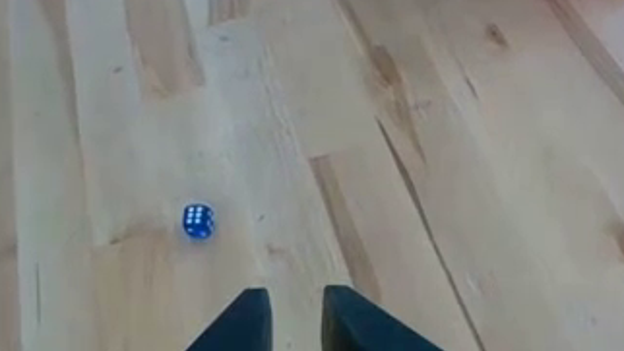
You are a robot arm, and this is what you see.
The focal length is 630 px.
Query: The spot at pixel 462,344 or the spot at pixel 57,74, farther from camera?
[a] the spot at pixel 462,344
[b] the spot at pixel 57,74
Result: b
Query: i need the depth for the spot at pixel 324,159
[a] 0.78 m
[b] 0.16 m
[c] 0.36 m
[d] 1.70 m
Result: c
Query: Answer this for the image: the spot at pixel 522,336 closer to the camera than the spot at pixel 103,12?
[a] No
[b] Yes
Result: b
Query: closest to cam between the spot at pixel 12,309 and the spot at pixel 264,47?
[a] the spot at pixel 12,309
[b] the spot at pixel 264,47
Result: a
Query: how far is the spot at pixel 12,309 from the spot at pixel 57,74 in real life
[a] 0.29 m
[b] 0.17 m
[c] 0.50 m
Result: b
